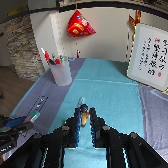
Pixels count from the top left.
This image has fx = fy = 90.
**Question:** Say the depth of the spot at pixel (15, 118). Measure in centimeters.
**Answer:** Roughly 15.1 centimeters from the viewpoint.

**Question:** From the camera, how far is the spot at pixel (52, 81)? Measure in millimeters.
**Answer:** Close to 371 millimeters.

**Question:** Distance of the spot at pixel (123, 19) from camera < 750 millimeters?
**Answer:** yes

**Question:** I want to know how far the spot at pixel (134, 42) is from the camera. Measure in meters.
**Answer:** The spot at pixel (134, 42) sits about 0.291 meters away.

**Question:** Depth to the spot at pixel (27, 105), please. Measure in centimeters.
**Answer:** Approximately 28.2 centimeters.

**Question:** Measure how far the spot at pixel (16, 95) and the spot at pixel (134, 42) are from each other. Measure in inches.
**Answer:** They're about 58.1 inches apart.

